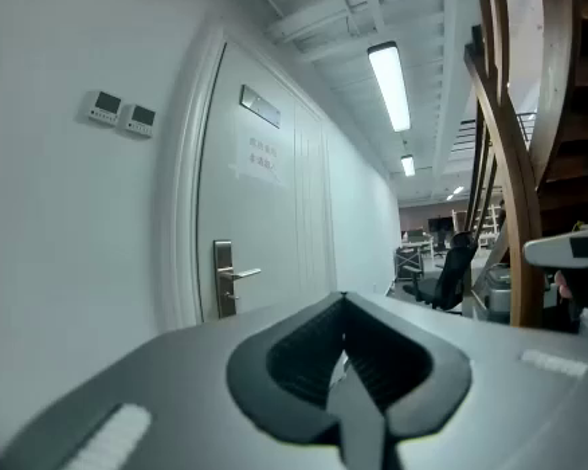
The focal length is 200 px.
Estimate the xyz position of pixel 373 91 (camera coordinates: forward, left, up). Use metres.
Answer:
(1.598, -0.748, 1.433)

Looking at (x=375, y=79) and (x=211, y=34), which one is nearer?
(x=211, y=34)

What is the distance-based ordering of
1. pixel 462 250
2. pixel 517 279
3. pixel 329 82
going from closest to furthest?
pixel 517 279 → pixel 462 250 → pixel 329 82

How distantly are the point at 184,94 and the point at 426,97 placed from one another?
7.414 ft

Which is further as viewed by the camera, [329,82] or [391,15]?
[329,82]

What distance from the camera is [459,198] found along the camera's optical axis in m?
3.488

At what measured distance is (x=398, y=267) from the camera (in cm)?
358.3

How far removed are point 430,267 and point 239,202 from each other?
3.963 metres

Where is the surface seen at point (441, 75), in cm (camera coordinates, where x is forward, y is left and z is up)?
(118.8, -131.1, 147.4)

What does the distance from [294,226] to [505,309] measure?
1499 mm

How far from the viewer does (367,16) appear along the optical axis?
2.622ft

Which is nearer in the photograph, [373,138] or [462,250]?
[462,250]

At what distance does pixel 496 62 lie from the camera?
513mm

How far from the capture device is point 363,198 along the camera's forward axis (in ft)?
7.178

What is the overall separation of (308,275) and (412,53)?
188.1 cm

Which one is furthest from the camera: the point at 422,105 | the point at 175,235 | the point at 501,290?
the point at 422,105

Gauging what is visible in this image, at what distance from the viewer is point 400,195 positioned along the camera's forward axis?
13.388 ft

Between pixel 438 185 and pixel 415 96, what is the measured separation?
9.446ft

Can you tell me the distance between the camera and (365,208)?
2.238 metres

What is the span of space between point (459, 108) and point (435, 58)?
0.625 m

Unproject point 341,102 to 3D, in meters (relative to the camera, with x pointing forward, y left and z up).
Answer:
(1.837, -0.459, 1.416)

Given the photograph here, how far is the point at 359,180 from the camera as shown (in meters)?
2.101

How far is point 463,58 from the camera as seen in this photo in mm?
750
